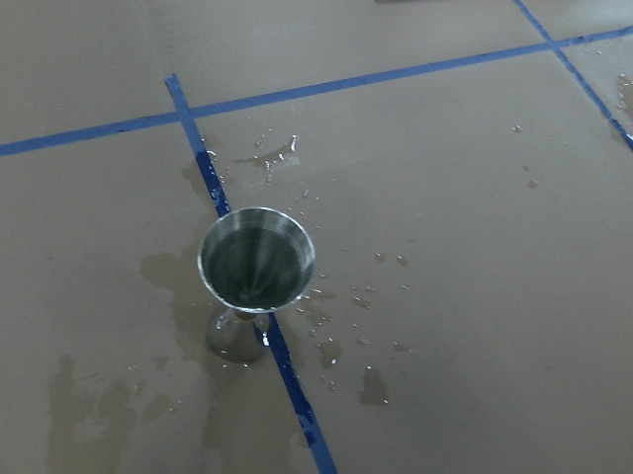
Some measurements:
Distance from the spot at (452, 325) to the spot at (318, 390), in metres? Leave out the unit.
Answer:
0.107
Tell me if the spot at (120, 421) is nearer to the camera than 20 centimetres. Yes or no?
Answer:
No.
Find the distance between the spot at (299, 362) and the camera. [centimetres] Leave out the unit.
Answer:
28.9
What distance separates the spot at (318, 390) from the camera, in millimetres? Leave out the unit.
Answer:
284
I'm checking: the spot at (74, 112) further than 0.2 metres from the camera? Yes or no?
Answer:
Yes.
